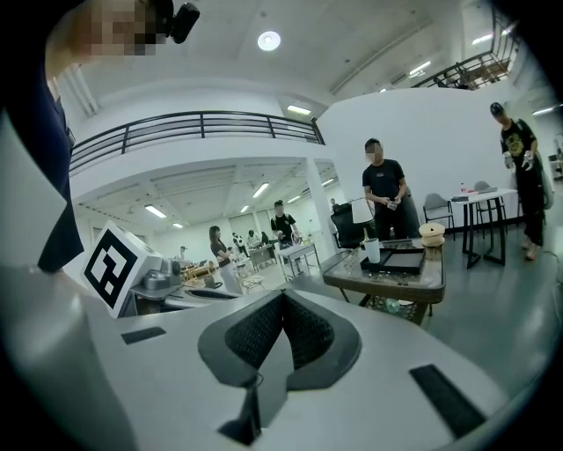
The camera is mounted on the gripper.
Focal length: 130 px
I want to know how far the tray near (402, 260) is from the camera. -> About 0.55 m.
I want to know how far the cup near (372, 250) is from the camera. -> About 0.61 m.
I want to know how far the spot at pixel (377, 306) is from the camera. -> About 0.68 m.
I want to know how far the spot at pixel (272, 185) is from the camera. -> About 4.67 m.
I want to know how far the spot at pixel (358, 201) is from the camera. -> About 0.95 m.
